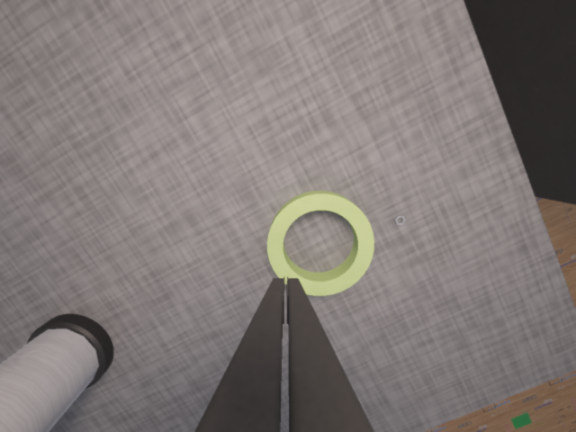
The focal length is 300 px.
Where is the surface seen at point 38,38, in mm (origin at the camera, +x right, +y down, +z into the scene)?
(-237, -169, 287)

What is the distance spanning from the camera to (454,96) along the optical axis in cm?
29.5

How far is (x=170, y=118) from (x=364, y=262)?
9.55 inches

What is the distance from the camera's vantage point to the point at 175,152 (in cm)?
30.9

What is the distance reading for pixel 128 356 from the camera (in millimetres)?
363

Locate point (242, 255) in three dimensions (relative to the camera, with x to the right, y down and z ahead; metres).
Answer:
(-0.050, 0.043, 0.333)

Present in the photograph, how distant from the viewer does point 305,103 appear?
29.8 centimetres

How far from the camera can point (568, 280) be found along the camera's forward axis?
1.304m

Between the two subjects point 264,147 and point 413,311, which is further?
point 413,311

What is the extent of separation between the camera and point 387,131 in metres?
0.303

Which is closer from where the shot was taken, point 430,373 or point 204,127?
point 204,127

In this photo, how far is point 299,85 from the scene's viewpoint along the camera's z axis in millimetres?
294

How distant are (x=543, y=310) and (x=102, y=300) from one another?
50.3 cm

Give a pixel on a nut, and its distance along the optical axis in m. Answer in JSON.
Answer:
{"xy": [402, 220], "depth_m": 0.319}

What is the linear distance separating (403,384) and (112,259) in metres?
0.372

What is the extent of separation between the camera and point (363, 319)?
34.9 centimetres

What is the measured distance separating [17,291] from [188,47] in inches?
13.05

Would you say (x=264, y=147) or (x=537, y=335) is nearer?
(x=264, y=147)
